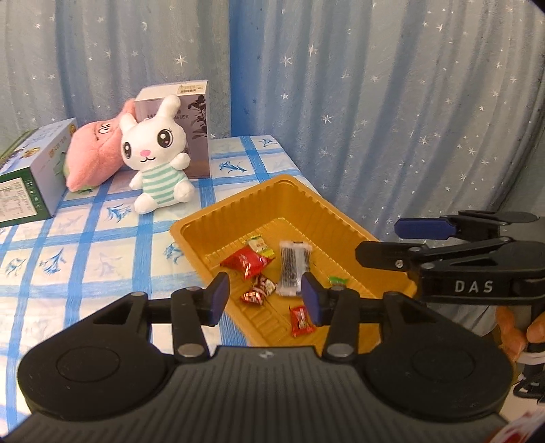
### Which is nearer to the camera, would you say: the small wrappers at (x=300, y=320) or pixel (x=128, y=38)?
the small wrappers at (x=300, y=320)

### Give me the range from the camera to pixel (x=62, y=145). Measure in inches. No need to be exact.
17 inches

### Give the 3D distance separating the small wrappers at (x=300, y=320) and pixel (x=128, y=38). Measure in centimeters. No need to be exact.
77 centimeters

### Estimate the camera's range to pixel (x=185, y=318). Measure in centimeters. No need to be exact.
8 centimeters

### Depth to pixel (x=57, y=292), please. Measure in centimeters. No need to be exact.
28 centimeters

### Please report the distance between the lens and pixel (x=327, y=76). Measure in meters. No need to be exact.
0.58 meters

